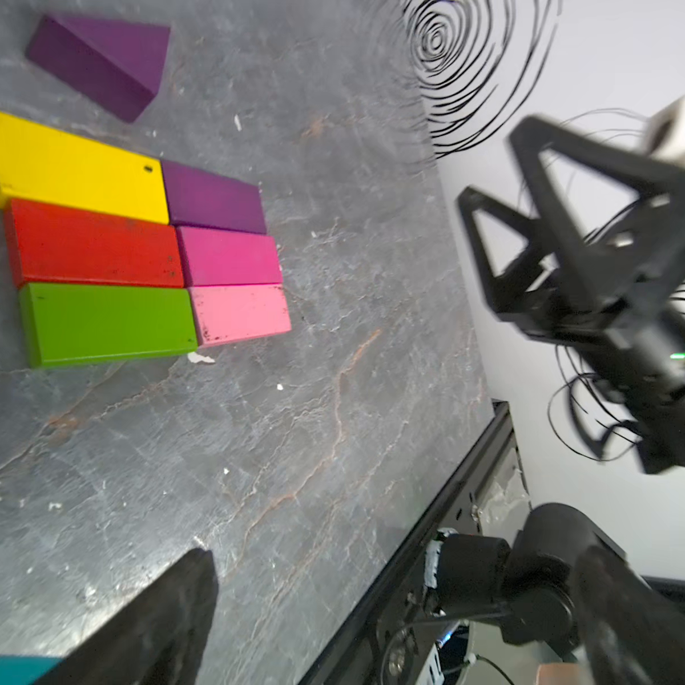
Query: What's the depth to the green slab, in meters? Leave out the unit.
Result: 0.15
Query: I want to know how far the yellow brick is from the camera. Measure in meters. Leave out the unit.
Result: 0.15
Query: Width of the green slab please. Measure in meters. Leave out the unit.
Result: 0.03
